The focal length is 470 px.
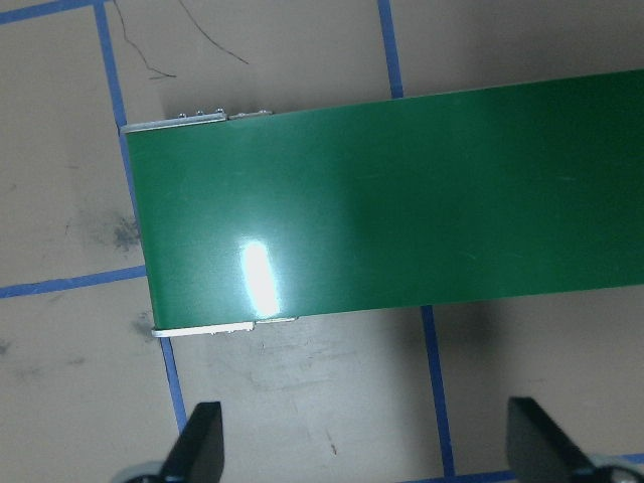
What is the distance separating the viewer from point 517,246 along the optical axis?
1.135 ft

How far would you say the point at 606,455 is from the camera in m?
0.425

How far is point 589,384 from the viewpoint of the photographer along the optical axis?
1.371 ft

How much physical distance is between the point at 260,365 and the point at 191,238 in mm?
147

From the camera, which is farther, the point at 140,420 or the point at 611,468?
the point at 140,420

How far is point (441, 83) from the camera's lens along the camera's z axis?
0.397 metres

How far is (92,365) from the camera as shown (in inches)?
17.48

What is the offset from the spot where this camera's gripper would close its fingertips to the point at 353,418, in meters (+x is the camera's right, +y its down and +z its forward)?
(0.014, 0.107, 0.273)

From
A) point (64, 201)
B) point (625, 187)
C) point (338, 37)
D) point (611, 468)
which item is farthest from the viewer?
point (64, 201)

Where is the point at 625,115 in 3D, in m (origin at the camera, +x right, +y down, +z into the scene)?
(0.215, -0.090, 0.333)

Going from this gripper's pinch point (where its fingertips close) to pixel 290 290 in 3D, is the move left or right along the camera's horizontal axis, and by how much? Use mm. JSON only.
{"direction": "left", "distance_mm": 40}

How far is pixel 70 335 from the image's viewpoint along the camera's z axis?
0.442 meters

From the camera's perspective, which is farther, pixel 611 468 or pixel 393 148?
pixel 393 148

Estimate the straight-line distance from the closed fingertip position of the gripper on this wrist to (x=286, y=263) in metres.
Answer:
0.204

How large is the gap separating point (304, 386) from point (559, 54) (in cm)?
36.6

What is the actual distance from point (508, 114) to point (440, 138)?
0.169ft

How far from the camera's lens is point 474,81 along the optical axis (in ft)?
1.296

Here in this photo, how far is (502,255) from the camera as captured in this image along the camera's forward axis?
0.347m

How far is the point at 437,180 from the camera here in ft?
1.129

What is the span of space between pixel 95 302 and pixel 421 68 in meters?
0.363

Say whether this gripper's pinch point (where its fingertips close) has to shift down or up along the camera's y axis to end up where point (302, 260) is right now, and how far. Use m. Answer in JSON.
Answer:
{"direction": "up", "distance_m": 0.044}

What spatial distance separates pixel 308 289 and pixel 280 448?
183 mm

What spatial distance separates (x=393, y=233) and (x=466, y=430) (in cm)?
21.1

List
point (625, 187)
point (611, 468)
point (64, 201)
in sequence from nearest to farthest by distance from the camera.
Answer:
point (611, 468) → point (625, 187) → point (64, 201)

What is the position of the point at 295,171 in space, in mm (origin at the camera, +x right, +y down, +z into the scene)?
(-23, -52, 348)

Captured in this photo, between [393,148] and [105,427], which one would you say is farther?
[105,427]

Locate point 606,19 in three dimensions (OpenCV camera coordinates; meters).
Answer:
(0.233, -0.184, 0.385)
